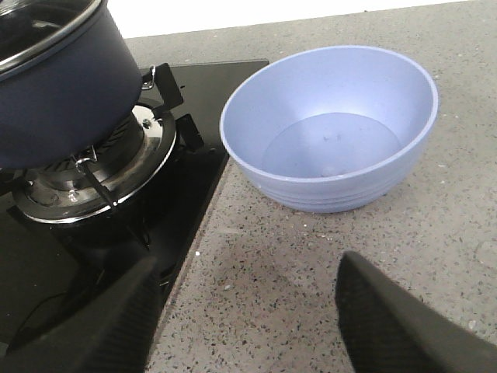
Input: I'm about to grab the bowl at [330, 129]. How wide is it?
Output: 13.6 centimetres
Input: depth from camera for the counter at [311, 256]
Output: 26.8 centimetres
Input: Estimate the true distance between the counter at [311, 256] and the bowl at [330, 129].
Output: 11.9 centimetres
